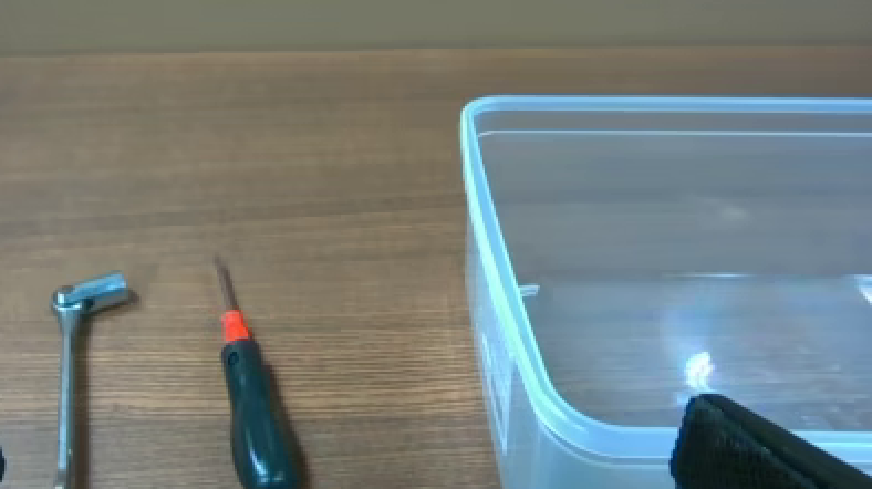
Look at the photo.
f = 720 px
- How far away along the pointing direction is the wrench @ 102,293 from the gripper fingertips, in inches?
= 8.6
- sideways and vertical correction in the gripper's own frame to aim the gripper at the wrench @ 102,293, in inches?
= left by 4.6 / down by 5.3
